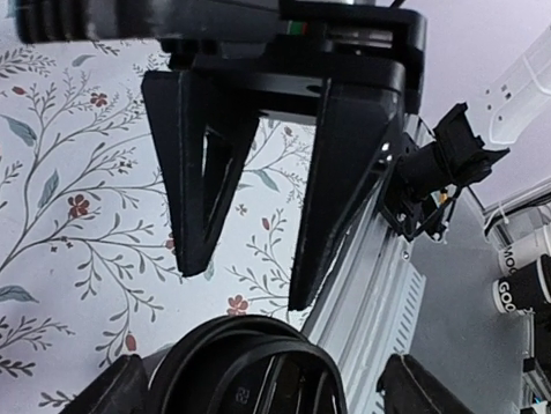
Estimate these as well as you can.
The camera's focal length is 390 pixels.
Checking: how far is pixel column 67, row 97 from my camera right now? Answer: Around 25 cm
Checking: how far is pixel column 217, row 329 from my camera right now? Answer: Around 13 cm
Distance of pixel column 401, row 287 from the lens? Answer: Around 43 cm
